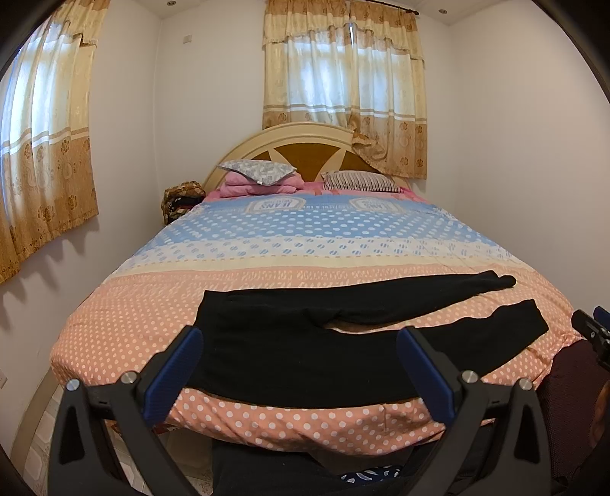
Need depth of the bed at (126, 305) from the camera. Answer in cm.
46.0 cm
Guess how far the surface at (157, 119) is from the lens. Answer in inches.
64.4 in
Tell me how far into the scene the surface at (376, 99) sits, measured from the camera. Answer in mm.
1622 mm
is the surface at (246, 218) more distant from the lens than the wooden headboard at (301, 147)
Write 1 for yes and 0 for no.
0
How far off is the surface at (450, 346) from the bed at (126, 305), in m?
0.720 m
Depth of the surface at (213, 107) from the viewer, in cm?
165.2 cm
